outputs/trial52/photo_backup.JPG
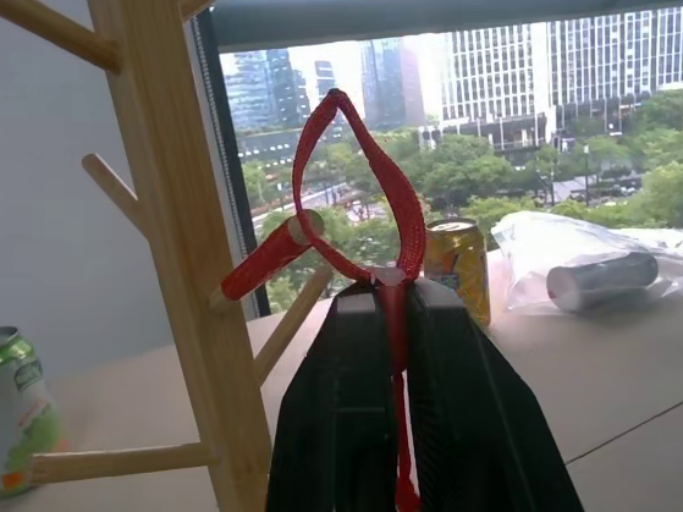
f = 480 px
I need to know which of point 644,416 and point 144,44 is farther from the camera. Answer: point 644,416
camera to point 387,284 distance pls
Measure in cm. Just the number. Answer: 9.5
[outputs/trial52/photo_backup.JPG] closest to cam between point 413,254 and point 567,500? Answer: point 567,500
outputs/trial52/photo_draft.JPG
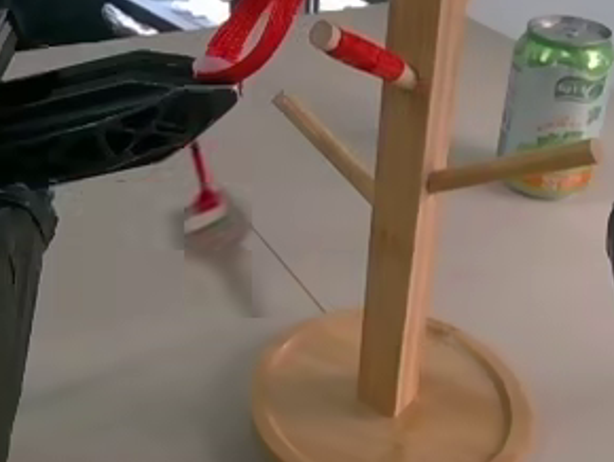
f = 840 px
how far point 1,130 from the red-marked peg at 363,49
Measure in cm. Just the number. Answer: 11.3
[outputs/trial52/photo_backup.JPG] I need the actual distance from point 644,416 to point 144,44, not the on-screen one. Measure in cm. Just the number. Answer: 37.9
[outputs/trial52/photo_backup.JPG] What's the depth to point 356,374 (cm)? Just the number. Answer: 6.8
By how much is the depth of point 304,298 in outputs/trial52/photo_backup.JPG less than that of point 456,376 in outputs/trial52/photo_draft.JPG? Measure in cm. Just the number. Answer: 21.5
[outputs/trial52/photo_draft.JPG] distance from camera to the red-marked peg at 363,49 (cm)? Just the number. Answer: 24.9
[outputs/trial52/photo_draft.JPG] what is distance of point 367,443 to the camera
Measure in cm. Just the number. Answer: 36.4
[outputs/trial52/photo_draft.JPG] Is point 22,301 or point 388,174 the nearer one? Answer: point 22,301
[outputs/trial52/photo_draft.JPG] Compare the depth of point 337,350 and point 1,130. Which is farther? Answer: point 337,350
